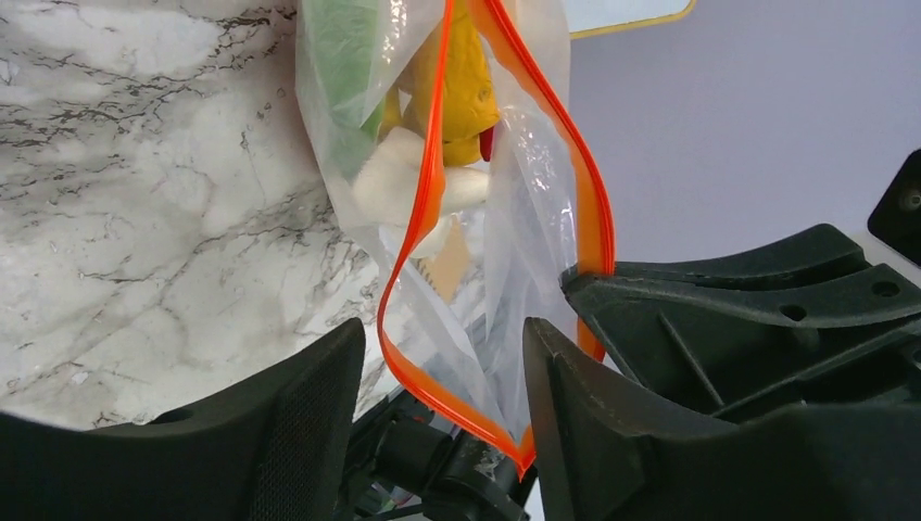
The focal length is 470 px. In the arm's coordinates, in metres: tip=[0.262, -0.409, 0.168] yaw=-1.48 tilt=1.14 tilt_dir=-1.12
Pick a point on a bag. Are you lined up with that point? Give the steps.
Bag: pixel (462, 178)
Spot straight below the gripper: (134, 227)
Offset right in the picture ≈ 0.147 m
Offset up in the picture ≈ -0.013 m (measured in the arm's xy plane; from this camera angle, the point appears above the landing spot)
Picture right, in the arm's axes = (cos(yaw), sin(yaw)) = (cos(-1.48), sin(-1.48)) = (0.091, -0.996)
Picture up, in the arm's axes = (-sin(yaw), cos(yaw)) = (0.996, 0.091)
Move = offset right × picture right + offset up × picture up = 0.147 × (0.091, -0.996) + (-0.013) × (0.996, 0.091) = (0.000, -0.148) m
Target = tip + move = (0.262, -0.409) + (0.000, -0.148) = (0.262, -0.557) m
Length of the move = √(0.000² + (-0.148)²) = 0.148 m
Lined up (within 0.02 m)? 0.148 ≥ 0.02, so no
